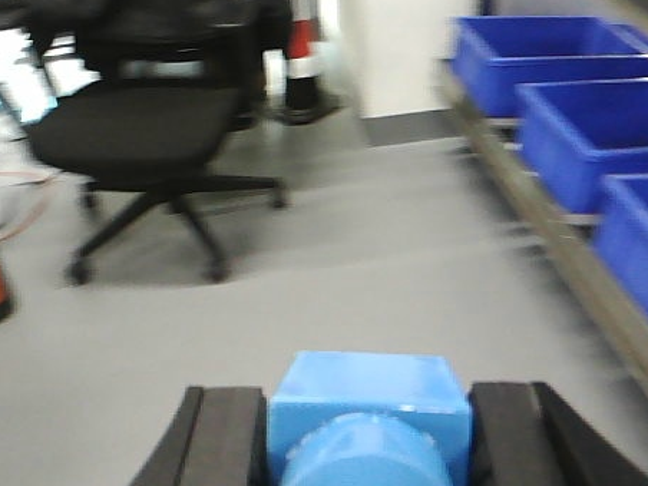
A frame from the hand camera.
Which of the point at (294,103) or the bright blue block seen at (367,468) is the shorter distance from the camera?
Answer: The bright blue block seen at (367,468).
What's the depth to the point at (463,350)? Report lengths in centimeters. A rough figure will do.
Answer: 167cm.
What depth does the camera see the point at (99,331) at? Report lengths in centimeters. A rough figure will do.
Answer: 180cm.
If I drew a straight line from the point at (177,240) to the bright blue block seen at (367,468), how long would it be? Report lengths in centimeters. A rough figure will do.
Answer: 205cm.
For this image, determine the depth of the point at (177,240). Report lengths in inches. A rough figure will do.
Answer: 83in.
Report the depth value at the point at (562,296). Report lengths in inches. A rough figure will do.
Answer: 71in.
